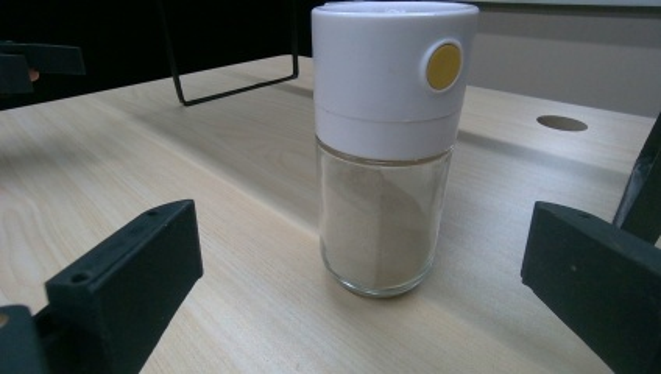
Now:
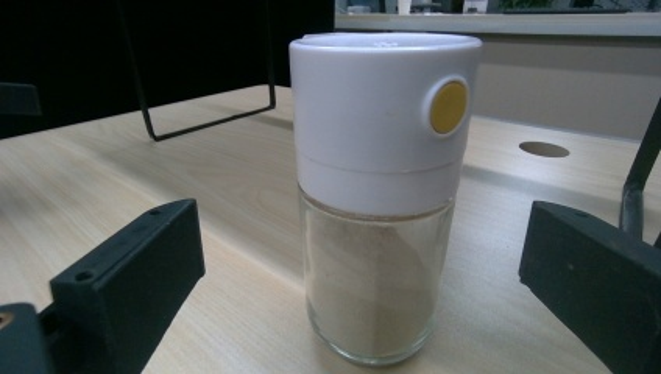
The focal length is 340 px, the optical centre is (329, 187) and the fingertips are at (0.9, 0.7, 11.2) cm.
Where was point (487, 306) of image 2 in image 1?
[483, 258]
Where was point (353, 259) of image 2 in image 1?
[360, 199]
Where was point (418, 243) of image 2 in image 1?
[418, 187]
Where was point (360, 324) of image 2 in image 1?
[364, 260]
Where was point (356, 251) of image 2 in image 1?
[362, 192]
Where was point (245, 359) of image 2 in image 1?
[266, 287]
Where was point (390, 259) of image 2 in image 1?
[392, 200]
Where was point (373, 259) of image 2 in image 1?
[377, 199]
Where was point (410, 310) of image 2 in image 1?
[409, 248]
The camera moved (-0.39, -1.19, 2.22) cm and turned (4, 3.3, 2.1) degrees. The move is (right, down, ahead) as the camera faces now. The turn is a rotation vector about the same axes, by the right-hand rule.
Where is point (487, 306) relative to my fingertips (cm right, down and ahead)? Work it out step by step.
Same point in image 1: (483, 258)
Lens distortion: small
Corrected for the turn = (483, 258) rotated by (-4, -3.3, -2.1) degrees = (465, 276)
Shift in y = 276 - 306 = -30 px
Pixels from centre = 276 - 187 = 89 px
Depth = (focal length * move down - pixels from centre * move ahead) / shift = (340 * (-1.19) - 89 * 2.22) / (-30) = (-404.6 - 197.58) / (-30) = -602.18 / (-30) = 20.1 cm
Right of the camera = (x - centre x) * depth / focal length = (487 - 329) * 20.1 / 340 = 9.3 cm
Down from the camera = (y - centre y) * depth / focal length = (306 - 187) * 20.1 / 340 = 7.0 cm
Offset = (right, down, depth) - fingertips = (9.3, 7.0, 20.1) - (0.9, 0.7, 11.2) = (8.4, 6.3, 8.9) cm
Between the fingers? no
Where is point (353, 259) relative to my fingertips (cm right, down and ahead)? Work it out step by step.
Same point in image 1: (360, 199)
Lens distortion: small
Corrected for the turn = (360, 199) rotated by (-4, -3.3, -2.1) degrees = (341, 222)
Shift in y = 222 - 259 = -37 px
Pixels from centre = 222 - 187 = 35 px
Depth = (focal length * move down - pixels from centre * move ahead) / shift = (340 * (-1.19) - 35 * 2.22) / (-37) = (-404.6 - 77.7) / (-37) = -482.3 / (-37) = 13.0 cm
Right of the camera = (x - centre x) * depth / focal length = (353 - 329) * 13.0 / 340 = 0.9 cm
Down from the camera = (y - centre y) * depth / focal length = (259 - 187) * 13.0 / 340 = 2.8 cm
Offset = (right, down, depth) - fingertips = (0.9, 2.8, 13.0) - (0.9, 0.7, 11.2) = (0.0, 2.1, 1.8) cm
Between the fingers? no
